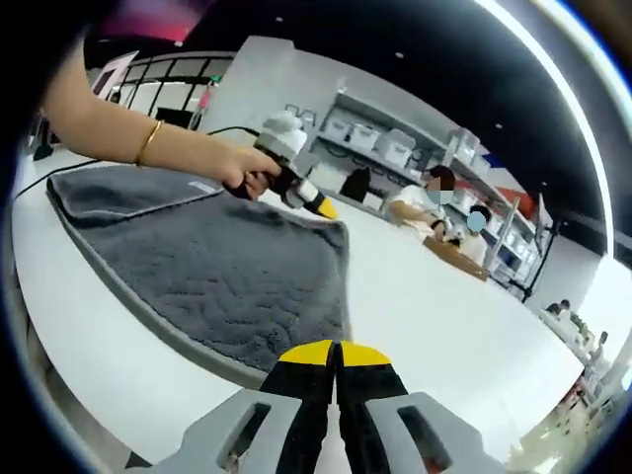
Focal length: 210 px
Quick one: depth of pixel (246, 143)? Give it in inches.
109.0 inches

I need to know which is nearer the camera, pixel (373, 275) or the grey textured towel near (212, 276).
The grey textured towel near (212, 276)

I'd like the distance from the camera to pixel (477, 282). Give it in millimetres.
718 millimetres

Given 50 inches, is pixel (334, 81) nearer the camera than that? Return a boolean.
False

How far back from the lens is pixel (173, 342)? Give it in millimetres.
84 millimetres

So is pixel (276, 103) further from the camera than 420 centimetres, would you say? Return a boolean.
False

